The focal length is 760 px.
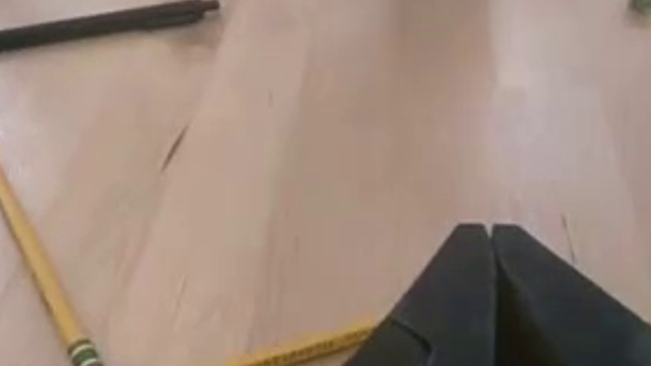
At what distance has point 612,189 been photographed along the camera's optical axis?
0.294 meters

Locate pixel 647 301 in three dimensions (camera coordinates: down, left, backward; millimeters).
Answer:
(41, -110, -253)

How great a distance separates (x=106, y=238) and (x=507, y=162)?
162 mm

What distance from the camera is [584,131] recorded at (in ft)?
1.052

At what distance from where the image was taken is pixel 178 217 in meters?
0.310

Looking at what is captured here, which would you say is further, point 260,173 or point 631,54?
point 631,54

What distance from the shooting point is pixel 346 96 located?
0.357 metres

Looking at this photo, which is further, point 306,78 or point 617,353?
point 306,78

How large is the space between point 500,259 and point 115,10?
1.273 feet

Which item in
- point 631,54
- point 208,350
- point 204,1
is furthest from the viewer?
point 204,1

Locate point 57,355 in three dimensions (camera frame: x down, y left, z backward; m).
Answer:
(0.057, 0.088, -0.267)

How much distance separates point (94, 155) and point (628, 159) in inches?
9.00

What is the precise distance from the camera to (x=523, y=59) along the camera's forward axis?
366 millimetres

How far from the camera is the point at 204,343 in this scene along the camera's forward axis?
26.2cm

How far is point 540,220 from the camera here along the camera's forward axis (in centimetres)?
28.6

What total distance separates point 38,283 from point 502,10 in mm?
262

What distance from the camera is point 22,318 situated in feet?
0.918

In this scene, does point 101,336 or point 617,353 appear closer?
point 617,353

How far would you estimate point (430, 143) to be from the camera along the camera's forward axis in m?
0.326

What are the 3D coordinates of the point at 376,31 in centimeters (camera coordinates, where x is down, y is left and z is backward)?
(-8.0, -2.8, -39.8)

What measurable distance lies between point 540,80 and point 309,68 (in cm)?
11.2

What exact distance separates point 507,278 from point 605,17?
0.337m

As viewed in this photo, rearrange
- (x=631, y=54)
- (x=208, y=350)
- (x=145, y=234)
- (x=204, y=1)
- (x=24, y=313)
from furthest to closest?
(x=204, y=1)
(x=631, y=54)
(x=145, y=234)
(x=24, y=313)
(x=208, y=350)
